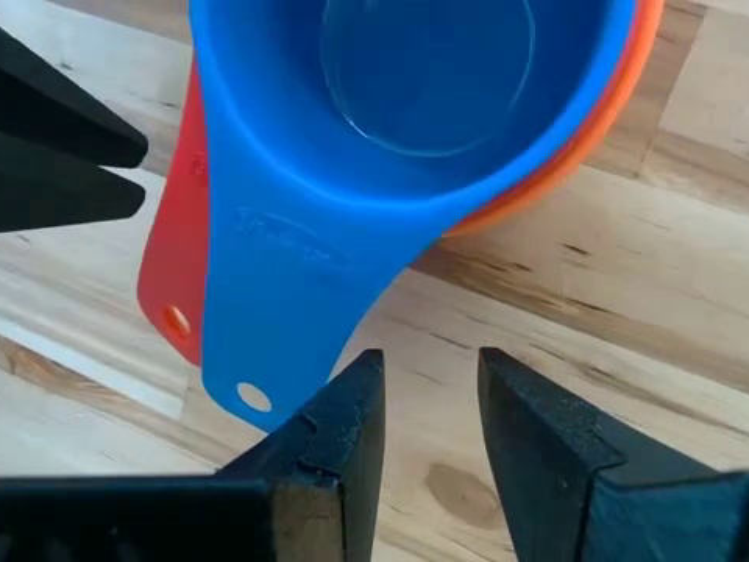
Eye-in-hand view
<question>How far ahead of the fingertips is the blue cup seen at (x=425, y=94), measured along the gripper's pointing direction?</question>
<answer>0.043 m.</answer>
